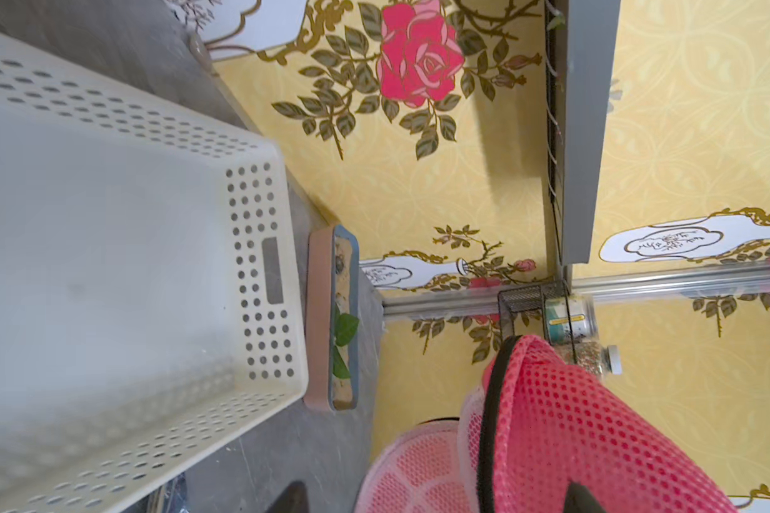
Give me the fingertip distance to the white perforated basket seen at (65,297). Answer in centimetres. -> 34.0 centimetres
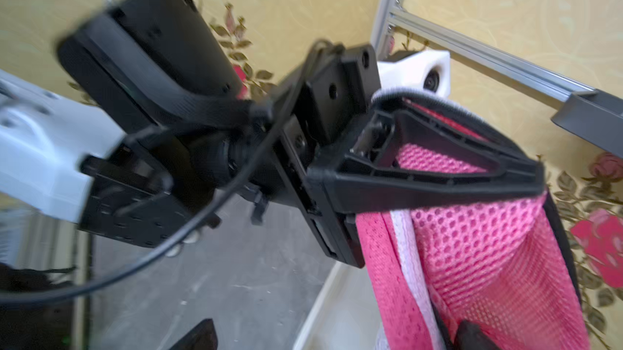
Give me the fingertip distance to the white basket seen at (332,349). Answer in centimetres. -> 39.4 centimetres
